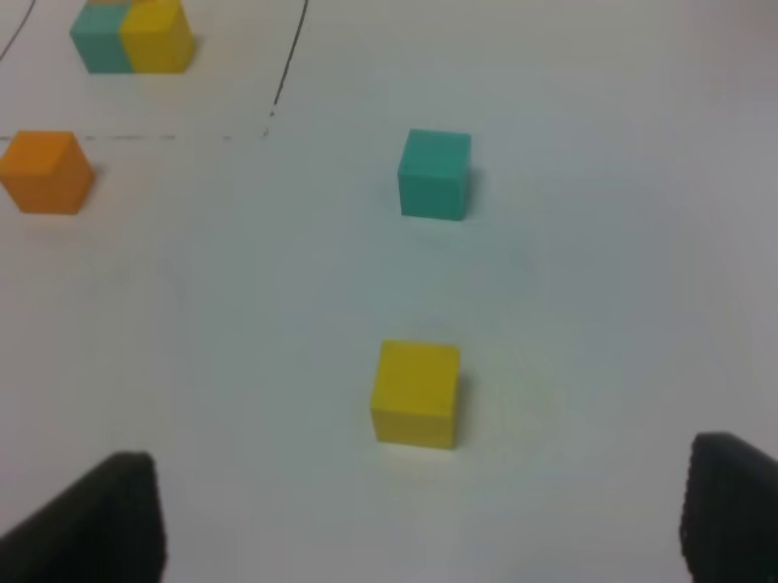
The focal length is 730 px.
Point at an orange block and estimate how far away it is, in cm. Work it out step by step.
Location: (46, 171)
Edge pixels: (47, 131), (47, 213)
Size in the image = 213 − 131 = 82 px
Actual size ≈ 5.0 cm
Distance from the camera = focal length × actual size / size in the image = 730 × 5.0 / 82 = 44.5 cm
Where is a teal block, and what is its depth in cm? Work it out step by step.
Location: (434, 174)
Edge pixels: (430, 217), (437, 131)
Size in the image = √((437 − 430)² + (217 − 131)²) = 86 px
Actual size ≈ 4.9 cm
Distance from the camera = focal length × actual size / size in the image = 730 × 4.9 / 86 = 41.6 cm
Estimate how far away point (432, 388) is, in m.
0.321
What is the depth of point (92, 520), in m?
0.098
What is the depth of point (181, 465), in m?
0.346
